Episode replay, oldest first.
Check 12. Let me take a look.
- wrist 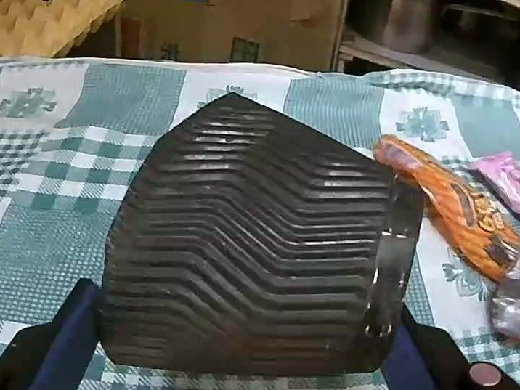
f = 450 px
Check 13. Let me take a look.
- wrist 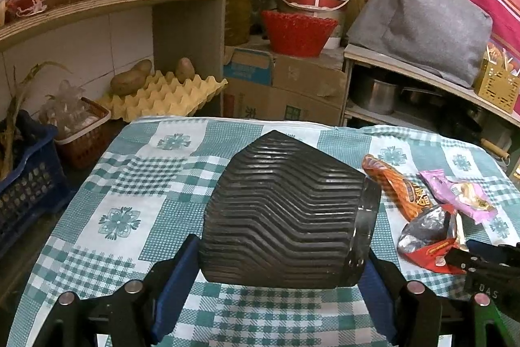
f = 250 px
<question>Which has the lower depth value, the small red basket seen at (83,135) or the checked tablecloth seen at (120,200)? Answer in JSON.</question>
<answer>{"estimate": "checked tablecloth"}</answer>
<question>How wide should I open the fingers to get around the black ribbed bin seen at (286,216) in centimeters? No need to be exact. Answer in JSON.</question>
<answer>{"estimate_cm": 7}</answer>
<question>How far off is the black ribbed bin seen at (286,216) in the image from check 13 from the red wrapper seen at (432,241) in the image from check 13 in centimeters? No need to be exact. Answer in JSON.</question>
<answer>{"estimate_cm": 20}</answer>
